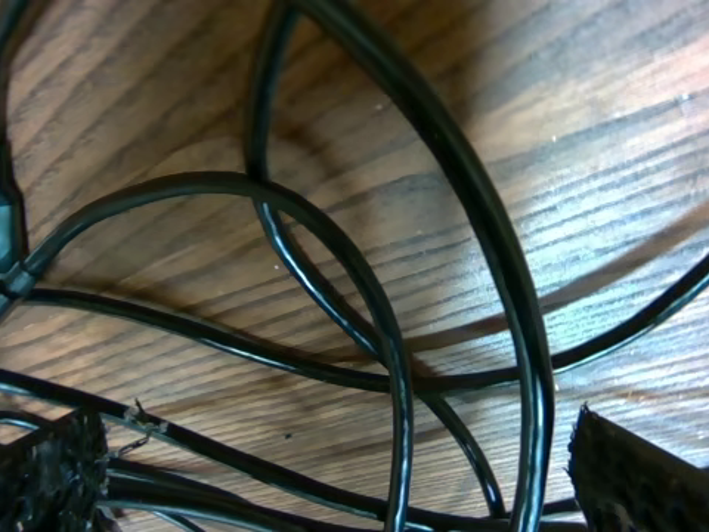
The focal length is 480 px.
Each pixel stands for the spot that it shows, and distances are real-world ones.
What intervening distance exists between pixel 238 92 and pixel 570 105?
0.221 ft

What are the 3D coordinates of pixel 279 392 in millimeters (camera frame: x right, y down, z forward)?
(-24, 40, 152)

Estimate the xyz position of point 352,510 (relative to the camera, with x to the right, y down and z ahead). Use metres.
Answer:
(-0.001, 0.090, 0.176)

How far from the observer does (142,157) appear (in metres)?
0.110

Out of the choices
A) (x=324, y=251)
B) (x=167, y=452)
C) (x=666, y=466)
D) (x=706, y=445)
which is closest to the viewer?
(x=666, y=466)

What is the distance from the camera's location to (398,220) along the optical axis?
114 mm

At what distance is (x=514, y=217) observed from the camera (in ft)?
0.362

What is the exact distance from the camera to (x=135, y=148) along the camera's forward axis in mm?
109

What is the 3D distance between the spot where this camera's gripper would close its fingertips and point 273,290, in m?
0.047

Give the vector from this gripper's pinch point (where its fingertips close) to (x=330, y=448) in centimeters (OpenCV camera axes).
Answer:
(-0.6, 3.0, 7.1)

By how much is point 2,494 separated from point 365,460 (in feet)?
0.396

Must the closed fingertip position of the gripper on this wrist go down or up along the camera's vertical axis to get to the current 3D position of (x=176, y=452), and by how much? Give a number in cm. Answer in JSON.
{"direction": "down", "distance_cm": 3.6}

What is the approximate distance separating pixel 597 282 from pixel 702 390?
52 millimetres

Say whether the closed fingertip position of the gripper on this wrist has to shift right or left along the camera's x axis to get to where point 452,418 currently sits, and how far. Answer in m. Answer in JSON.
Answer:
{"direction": "right", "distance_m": 0.033}

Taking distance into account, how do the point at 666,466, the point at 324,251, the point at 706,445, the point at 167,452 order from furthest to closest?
the point at 167,452 → the point at 706,445 → the point at 324,251 → the point at 666,466

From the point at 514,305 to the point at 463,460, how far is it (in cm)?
9.7

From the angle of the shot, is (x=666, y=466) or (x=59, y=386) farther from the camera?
(x=59, y=386)

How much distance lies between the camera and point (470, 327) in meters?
0.130

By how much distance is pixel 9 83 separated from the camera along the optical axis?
103 mm

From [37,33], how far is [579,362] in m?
0.151

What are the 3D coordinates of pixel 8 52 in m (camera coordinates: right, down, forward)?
(-0.073, -0.045, 0.099)

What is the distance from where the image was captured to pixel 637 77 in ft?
0.300

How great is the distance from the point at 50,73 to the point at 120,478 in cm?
14.4

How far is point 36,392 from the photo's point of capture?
0.156 metres

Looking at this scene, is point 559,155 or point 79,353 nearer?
point 559,155

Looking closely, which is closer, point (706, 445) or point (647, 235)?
point (647, 235)

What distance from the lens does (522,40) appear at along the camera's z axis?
90 mm
